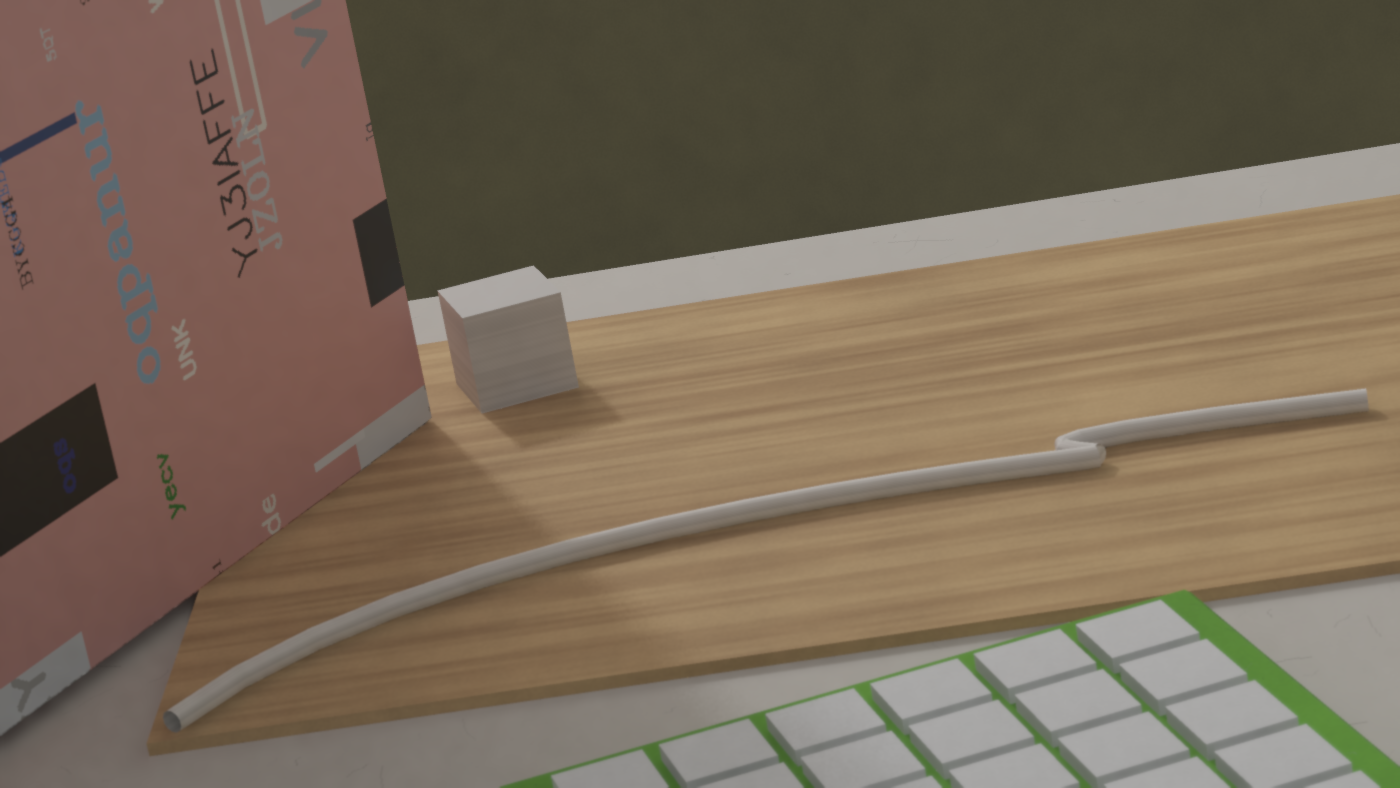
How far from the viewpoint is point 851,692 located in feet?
2.019

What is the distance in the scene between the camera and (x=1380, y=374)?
74.6 centimetres

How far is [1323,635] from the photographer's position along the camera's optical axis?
64.4 cm

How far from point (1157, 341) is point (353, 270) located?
175 millimetres

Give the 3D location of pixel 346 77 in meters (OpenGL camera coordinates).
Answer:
(-0.076, 0.068, -0.781)

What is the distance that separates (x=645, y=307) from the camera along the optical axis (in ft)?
2.854

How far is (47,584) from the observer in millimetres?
701

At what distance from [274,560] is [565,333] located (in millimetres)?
97

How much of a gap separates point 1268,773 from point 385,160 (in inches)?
28.69

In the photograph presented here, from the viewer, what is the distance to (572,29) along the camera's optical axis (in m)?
1.235

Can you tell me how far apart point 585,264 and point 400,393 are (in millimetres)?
466

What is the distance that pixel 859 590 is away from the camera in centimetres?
68.9

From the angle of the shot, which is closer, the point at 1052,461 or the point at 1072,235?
the point at 1052,461

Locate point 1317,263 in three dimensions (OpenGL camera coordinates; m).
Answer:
(0.138, 0.029, -0.814)

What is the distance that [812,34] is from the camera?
1.236 meters

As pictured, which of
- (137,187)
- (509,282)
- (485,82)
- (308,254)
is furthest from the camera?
(485,82)

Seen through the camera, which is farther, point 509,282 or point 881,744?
point 509,282
